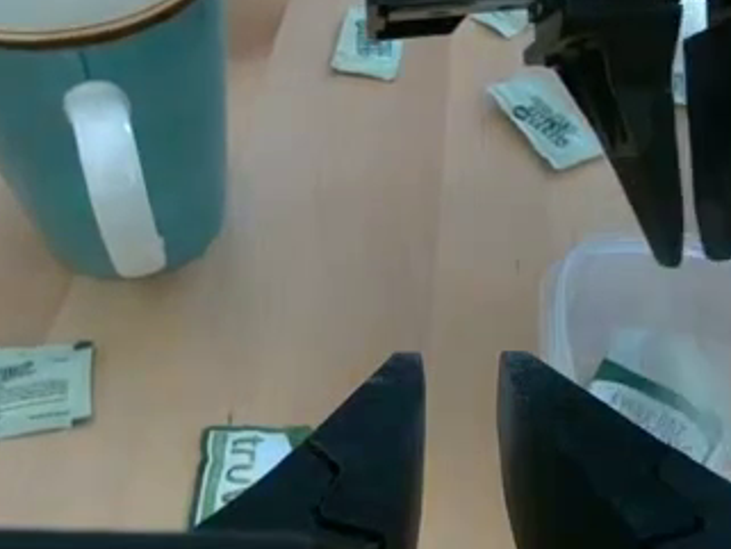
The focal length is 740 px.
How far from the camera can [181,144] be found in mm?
246

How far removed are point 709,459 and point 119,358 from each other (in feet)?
0.69

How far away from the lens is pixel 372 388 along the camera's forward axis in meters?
0.09

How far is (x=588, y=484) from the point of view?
6.8cm

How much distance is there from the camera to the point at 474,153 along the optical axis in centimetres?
34.5

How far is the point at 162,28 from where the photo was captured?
20.5cm

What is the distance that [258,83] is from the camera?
36.9cm

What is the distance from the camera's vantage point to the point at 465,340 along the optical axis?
281mm

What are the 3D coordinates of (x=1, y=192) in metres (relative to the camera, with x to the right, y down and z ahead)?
(-0.155, -0.035, 0.313)

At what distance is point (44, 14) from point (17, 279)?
0.12m

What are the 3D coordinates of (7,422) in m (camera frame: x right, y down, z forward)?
(-0.121, 0.050, 0.250)

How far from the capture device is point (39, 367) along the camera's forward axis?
0.26 meters

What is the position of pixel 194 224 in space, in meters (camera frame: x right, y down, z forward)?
(-0.065, -0.019, 0.283)

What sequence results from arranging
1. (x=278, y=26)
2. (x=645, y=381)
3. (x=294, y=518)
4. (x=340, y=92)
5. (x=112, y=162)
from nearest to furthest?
(x=294, y=518), (x=112, y=162), (x=645, y=381), (x=340, y=92), (x=278, y=26)

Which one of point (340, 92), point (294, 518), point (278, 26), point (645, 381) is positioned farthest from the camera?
point (278, 26)

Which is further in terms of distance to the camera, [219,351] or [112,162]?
[219,351]

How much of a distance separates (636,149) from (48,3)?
174mm

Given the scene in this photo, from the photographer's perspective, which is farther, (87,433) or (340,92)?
(340,92)

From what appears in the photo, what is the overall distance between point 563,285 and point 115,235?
0.442 ft

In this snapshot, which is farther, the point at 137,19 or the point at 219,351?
the point at 219,351

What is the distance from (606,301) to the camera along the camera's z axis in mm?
264

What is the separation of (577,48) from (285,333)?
0.14 metres

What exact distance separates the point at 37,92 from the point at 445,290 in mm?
163
